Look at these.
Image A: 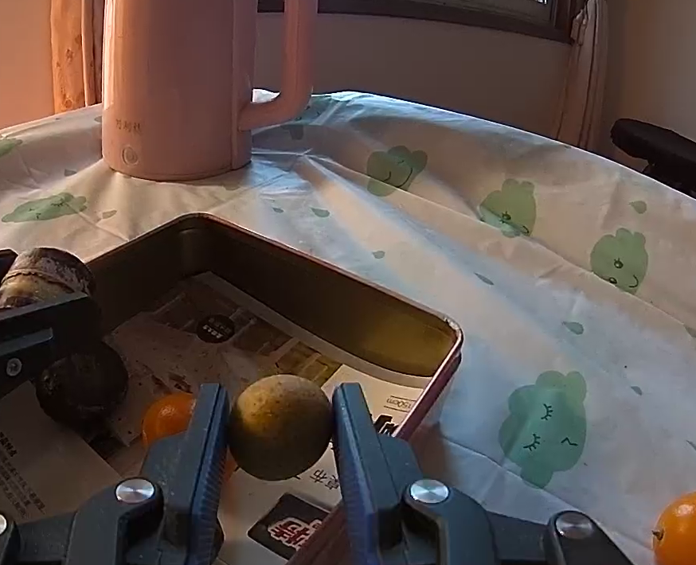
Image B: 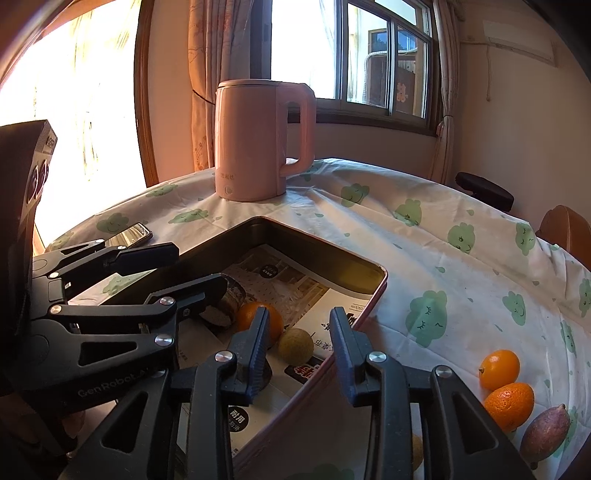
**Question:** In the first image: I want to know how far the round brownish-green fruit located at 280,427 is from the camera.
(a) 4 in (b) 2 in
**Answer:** (a)

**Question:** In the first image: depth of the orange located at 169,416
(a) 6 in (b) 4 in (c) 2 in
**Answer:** (a)

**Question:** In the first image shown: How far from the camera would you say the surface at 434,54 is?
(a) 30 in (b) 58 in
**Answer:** (b)

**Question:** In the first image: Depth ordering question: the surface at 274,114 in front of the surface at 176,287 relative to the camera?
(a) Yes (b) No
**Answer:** (b)

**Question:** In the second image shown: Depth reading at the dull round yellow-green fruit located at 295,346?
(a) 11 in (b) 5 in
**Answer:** (b)

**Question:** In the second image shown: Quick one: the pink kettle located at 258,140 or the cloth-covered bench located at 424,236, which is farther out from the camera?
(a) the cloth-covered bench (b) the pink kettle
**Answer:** (b)

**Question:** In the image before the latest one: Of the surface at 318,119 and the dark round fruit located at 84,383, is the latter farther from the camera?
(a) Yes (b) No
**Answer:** (b)

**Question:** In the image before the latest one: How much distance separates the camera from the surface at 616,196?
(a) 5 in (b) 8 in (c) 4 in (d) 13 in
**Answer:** (d)

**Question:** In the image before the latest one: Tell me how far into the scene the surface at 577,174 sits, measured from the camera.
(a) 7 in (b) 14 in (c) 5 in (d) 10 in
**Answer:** (b)

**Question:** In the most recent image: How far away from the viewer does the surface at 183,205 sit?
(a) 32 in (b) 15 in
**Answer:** (b)

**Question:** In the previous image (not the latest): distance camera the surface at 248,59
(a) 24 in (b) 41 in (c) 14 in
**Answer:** (c)

